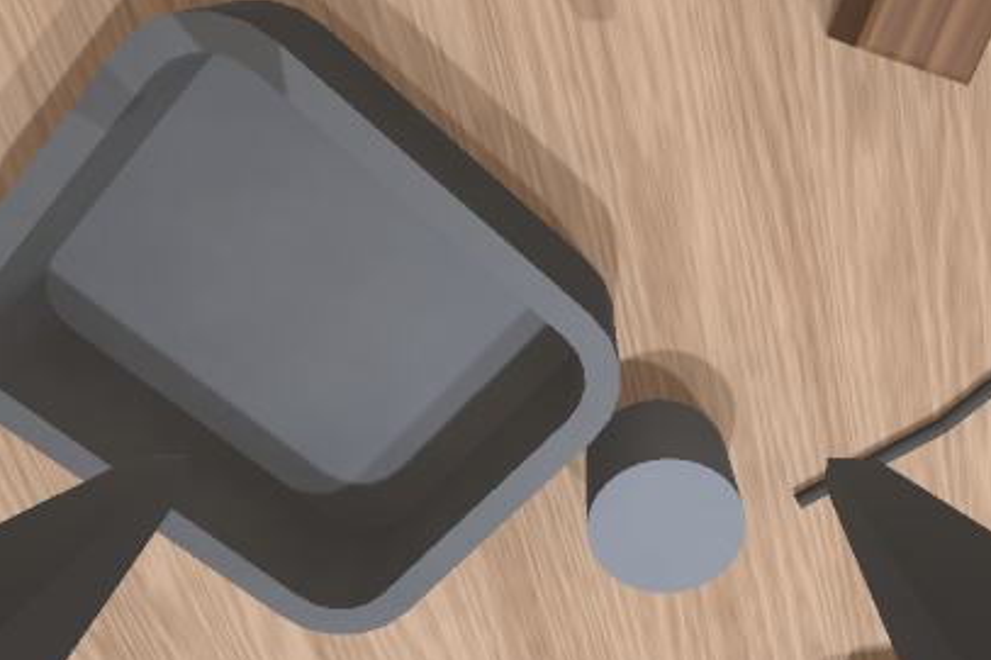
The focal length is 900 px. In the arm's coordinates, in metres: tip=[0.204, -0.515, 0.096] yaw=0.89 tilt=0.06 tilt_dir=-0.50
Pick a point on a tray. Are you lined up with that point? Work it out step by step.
Tray: pixel (286, 315)
Going straight down, the gripper lands at: (529, 289)
Offset right in the picture ≈ -0.060 m
Offset up in the picture ≈ -0.018 m
Picture right, in the arm's axes = (cos(yaw), sin(yaw)) = (cos(0.89), sin(0.89)) = (0.629, 0.777)
Picture up, in the arm's axes = (-sin(yaw), cos(yaw)) = (-0.777, 0.629)
Move = offset right × picture right + offset up × picture up = -0.060 × (0.629, 0.777) + (-0.018) × (-0.777, 0.629) = (-0.024, -0.058) m
Target = tip + move = (0.204, -0.515) + (-0.024, -0.058) = (0.180, -0.573) m
Distance to move = √((-0.024)² + (-0.058)²) = 0.063 m
Lined up (within 0.02 m)? 0.063 ≥ 0.02, so no
